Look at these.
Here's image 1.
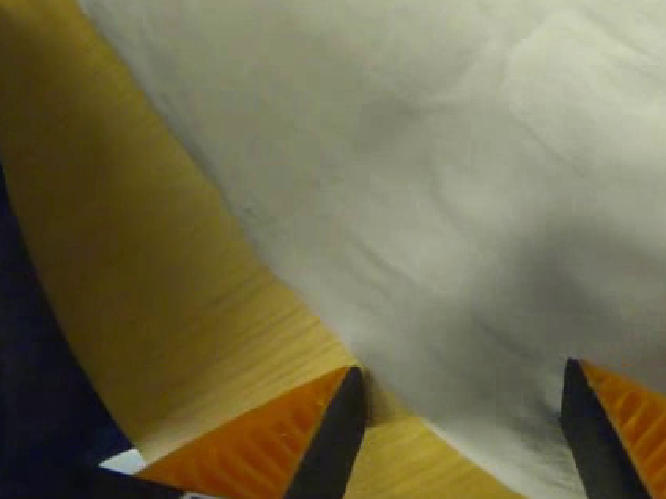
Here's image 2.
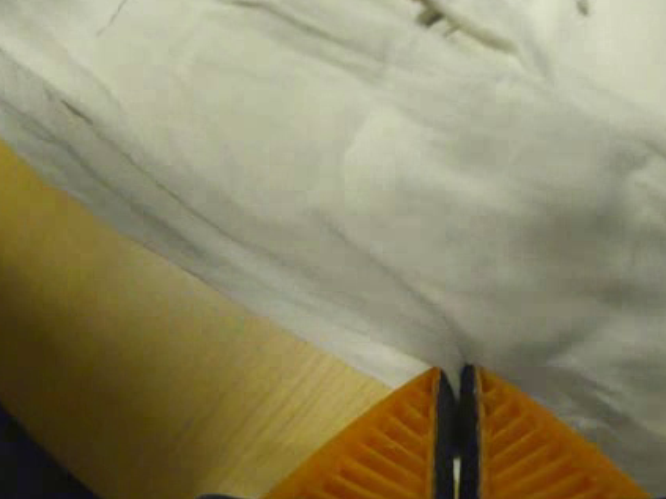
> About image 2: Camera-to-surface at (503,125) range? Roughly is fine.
19 cm
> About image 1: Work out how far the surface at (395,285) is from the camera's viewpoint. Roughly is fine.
15 cm
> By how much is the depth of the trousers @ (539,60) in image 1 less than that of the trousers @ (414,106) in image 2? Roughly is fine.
6 cm
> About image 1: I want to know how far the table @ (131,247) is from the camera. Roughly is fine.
17 cm
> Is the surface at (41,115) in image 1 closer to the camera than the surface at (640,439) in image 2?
No
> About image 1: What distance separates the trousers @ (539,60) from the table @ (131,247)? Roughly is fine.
16 cm
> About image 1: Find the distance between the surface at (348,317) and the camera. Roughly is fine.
15 cm
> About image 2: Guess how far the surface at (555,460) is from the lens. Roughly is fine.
10 cm
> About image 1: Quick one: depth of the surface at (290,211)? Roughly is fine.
16 cm
